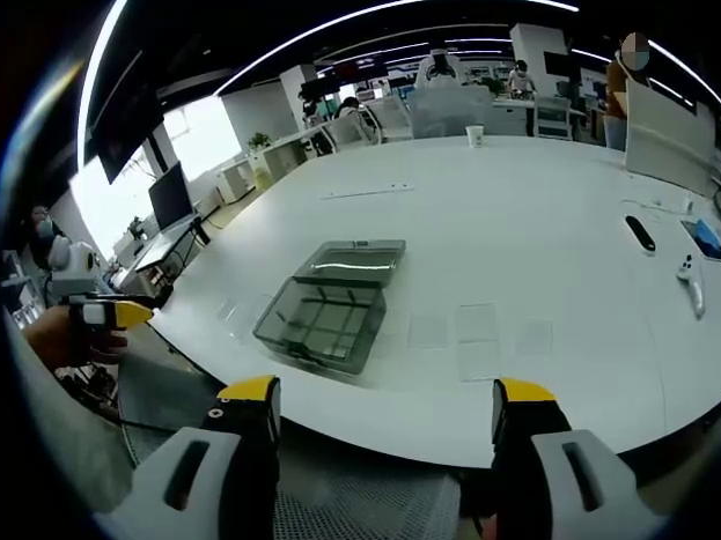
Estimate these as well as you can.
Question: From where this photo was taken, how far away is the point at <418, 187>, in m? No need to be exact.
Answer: ~0.61 metres

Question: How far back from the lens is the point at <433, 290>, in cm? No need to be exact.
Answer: ~34 centimetres

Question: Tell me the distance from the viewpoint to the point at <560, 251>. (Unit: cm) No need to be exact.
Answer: ~30 centimetres

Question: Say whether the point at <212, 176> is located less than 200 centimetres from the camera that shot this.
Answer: no

